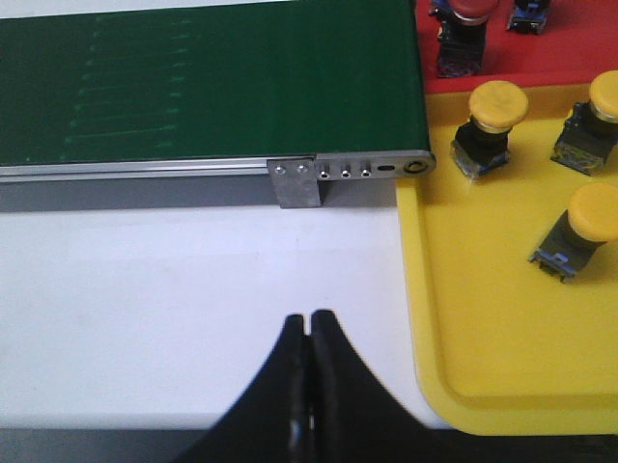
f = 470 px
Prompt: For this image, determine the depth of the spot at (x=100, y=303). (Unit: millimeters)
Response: The depth is 365mm.

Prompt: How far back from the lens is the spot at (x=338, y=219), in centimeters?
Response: Approximately 37.8cm.

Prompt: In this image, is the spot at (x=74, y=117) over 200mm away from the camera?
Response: Yes

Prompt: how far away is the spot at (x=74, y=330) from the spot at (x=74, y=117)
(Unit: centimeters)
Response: It comes to 15.9cm.

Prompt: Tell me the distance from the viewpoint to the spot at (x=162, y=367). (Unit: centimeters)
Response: Roughly 33.7cm from the viewpoint.

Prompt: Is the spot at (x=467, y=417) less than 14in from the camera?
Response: Yes

